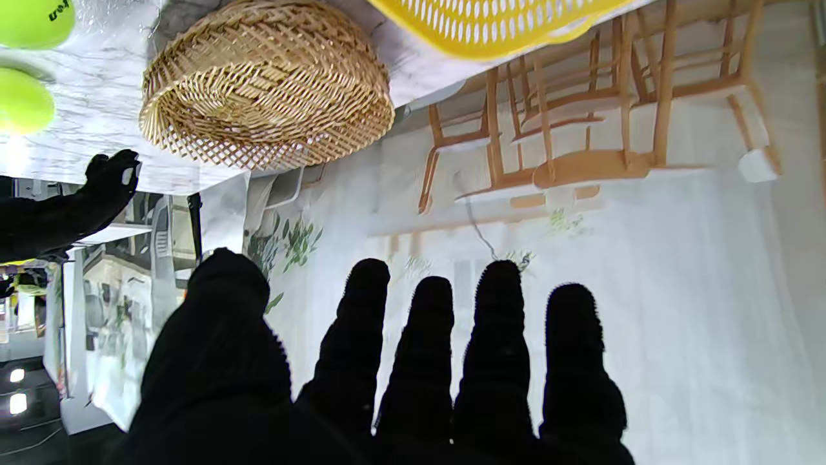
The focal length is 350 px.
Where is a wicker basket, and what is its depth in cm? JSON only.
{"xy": [268, 86], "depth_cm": 40.9}
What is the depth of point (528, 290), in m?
0.620
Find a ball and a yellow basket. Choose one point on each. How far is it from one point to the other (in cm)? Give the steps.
Ball: at (27, 104), depth ~ 35.2 cm
Yellow basket: at (480, 30), depth ~ 27.0 cm
Difference across the image ~ 44.5 cm
Depth difference = 35.2 - 27.0 = 8.2 cm
Straight-line distance = sqrt(difference across the image**2 + depth difference**2) = sqrt(44.5**2 + 8.2**2) = 45.2 cm
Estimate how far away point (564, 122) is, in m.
0.632
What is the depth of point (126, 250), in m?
2.066
